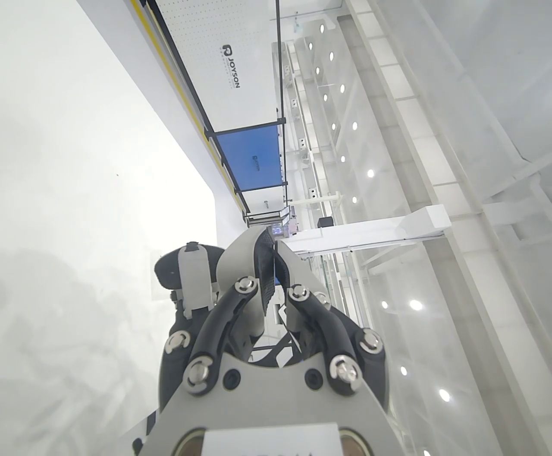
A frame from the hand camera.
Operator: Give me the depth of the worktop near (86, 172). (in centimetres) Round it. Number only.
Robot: 26
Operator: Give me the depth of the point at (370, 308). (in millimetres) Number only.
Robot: 4940
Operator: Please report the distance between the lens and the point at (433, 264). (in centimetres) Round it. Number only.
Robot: 295
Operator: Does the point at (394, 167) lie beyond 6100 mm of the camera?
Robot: No.
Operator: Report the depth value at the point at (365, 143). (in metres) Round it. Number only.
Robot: 4.34
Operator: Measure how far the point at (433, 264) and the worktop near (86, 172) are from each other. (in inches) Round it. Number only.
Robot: 151
